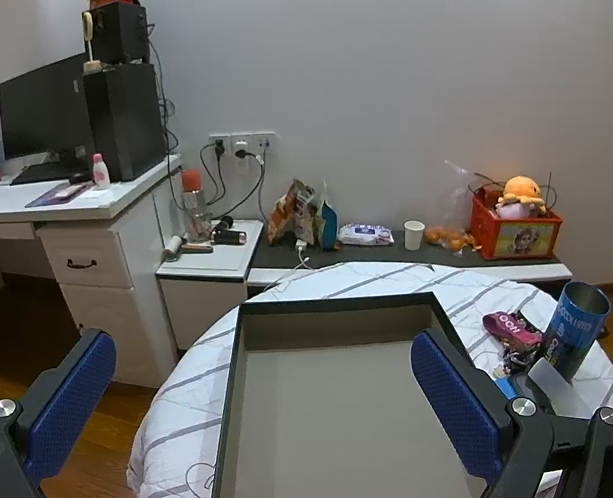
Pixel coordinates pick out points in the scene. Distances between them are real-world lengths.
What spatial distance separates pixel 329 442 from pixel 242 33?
1.219m

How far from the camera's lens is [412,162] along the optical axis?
4.108 ft

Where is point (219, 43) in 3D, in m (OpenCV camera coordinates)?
(-0.290, -0.721, 1.077)

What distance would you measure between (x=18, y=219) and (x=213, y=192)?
0.743 meters

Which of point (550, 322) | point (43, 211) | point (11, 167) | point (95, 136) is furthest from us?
point (11, 167)

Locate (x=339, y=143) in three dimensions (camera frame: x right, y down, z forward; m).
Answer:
(0.125, -0.376, 1.238)

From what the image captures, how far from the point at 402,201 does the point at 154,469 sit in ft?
4.056

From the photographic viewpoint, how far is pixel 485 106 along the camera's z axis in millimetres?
1133

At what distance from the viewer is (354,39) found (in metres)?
1.059

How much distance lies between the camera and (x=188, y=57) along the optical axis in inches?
43.27

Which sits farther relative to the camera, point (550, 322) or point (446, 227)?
point (446, 227)

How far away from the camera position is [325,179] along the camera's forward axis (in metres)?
1.308

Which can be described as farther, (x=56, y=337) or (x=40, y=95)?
(x=56, y=337)

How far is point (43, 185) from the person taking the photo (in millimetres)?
1049

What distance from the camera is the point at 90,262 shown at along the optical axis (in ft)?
2.940

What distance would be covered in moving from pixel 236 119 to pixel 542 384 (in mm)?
1209

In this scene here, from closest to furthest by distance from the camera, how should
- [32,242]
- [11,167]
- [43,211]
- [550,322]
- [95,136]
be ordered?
[550,322] → [43,211] → [95,136] → [11,167] → [32,242]

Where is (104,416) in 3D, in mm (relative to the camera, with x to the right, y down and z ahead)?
(-681, 603, 999)

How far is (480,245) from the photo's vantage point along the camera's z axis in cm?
123.8

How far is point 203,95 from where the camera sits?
1169 mm

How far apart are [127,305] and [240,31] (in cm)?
98.8

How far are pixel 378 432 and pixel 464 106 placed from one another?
1.196 m

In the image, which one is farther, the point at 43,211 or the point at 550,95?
the point at 550,95
